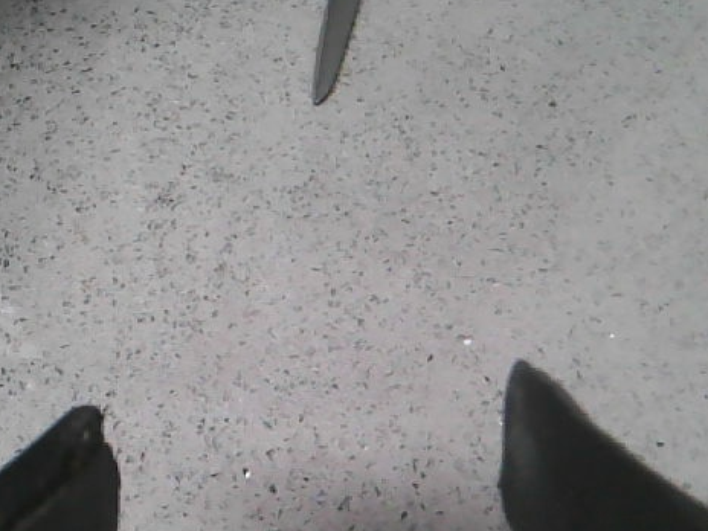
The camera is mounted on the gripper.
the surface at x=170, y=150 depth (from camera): 28.7 cm.
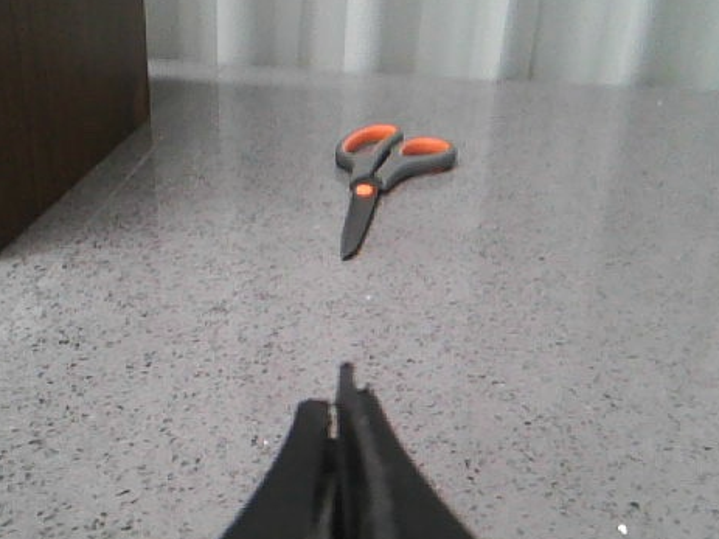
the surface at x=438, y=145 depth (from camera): 52.0 cm.
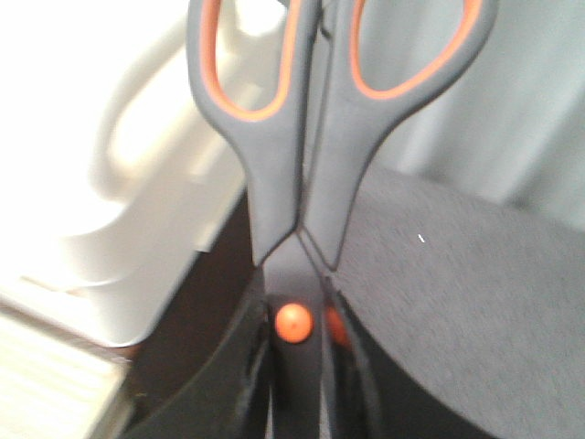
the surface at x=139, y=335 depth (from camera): 25.0 cm.
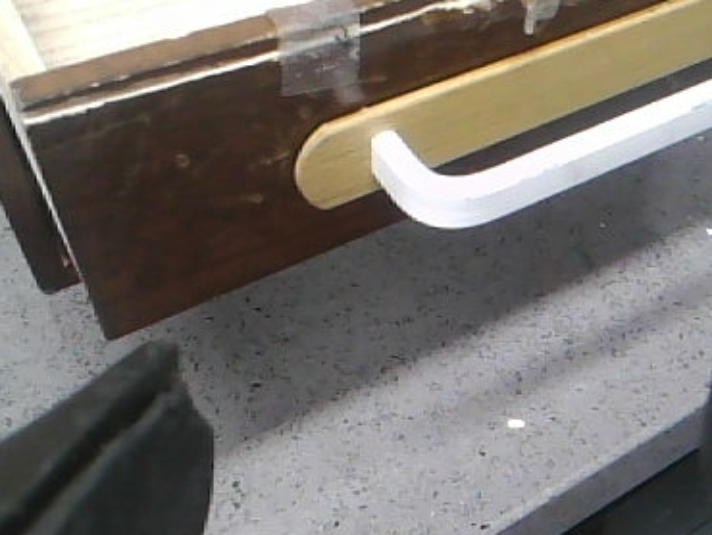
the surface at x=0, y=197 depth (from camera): 37.2 cm.
